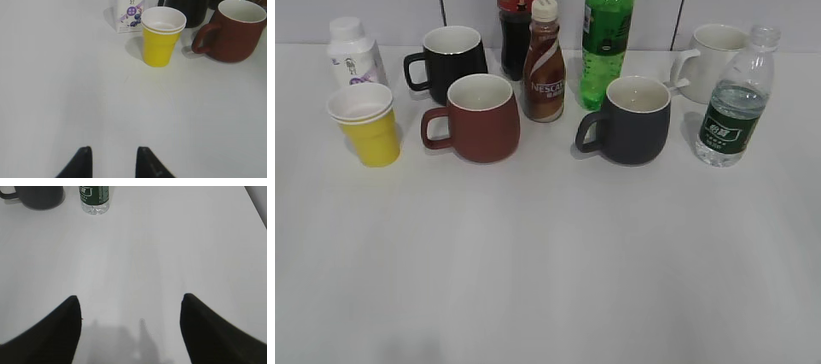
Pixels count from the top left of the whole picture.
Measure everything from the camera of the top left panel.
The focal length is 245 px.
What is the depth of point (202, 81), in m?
0.415
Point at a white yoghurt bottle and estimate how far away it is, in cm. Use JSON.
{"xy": [129, 10], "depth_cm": 47.8}
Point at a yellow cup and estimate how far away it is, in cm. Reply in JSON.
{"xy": [163, 37], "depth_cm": 39.2}
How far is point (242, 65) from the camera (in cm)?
44.3
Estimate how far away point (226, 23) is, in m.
0.401
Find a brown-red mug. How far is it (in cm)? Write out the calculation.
Position in the image: (232, 29)
Edge pixels: (212, 17), (256, 44)
Size in pixels = sqrt((256 - 212)^2 + (44 - 17)^2) = 52 px
Real size ≈ 8.6 cm
Depth = focal length * real size / size in pixels = 245 * 8.6 / 52 = 40.5 cm
